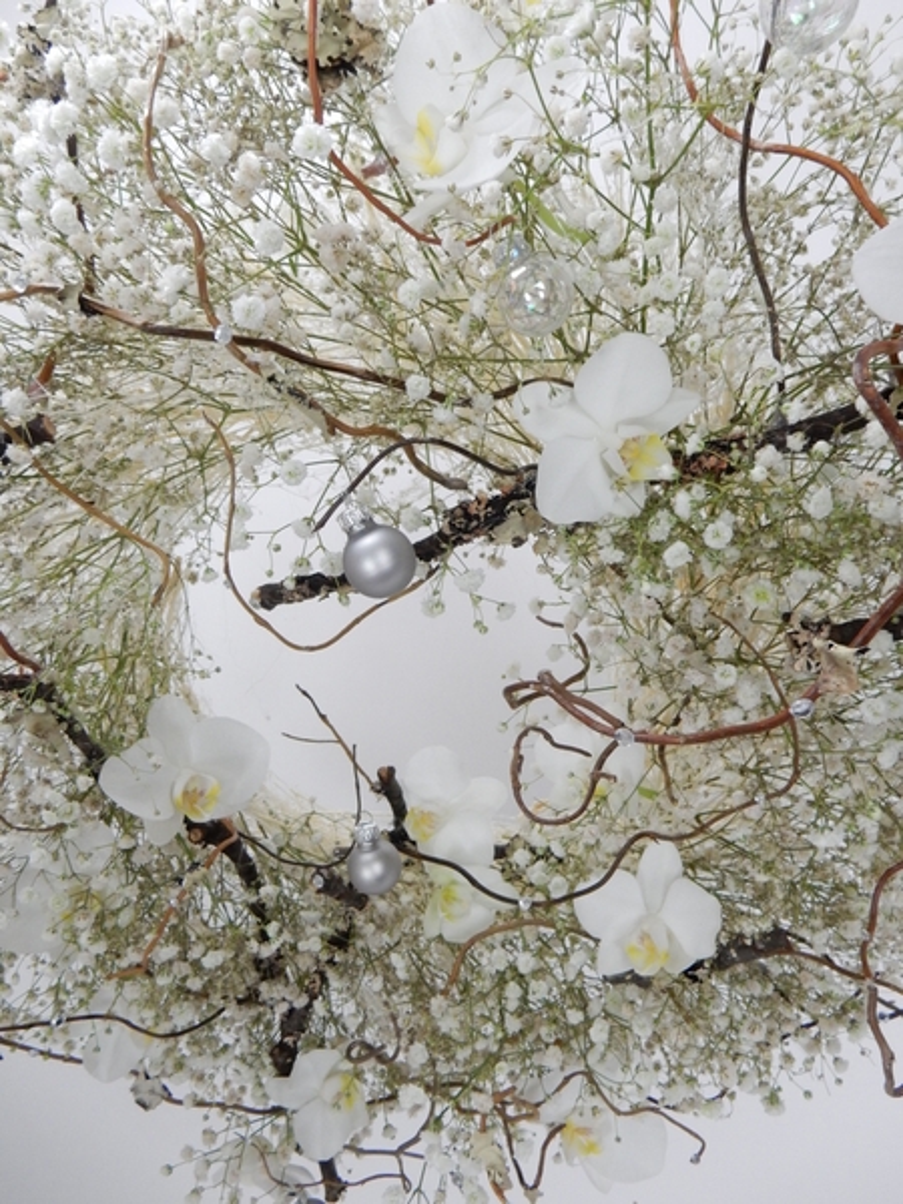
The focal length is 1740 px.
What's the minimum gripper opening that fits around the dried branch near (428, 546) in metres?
It's about 0.013 meters across.
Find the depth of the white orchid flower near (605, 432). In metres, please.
0.816 meters from the camera.
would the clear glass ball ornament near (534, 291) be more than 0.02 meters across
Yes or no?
yes
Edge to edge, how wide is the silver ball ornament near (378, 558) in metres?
About 0.034 meters across.
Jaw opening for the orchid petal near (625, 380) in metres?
Best guess: 0.046 meters.
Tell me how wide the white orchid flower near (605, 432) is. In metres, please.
Close to 0.078 meters.
